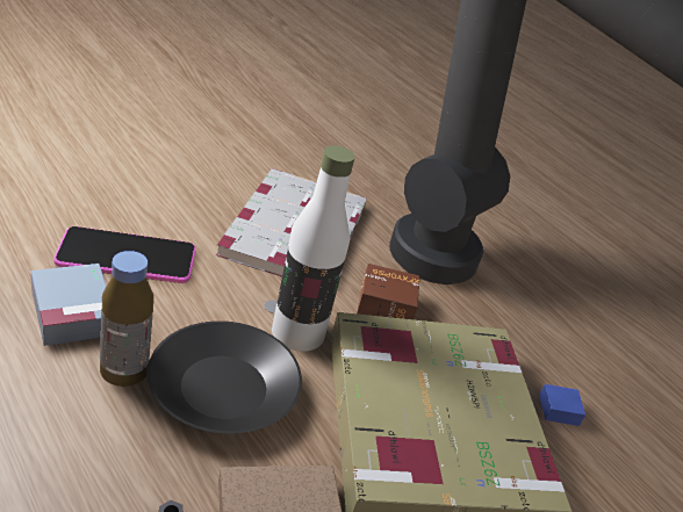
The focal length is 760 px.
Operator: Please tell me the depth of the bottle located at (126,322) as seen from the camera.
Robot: 693 mm.
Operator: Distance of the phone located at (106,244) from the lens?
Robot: 895 mm.
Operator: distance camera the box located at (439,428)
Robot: 724 mm.
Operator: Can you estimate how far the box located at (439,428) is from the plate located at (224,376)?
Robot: 221 mm.
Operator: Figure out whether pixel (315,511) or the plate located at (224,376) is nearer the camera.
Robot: Pixel (315,511).
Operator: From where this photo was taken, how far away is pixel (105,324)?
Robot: 703 mm.
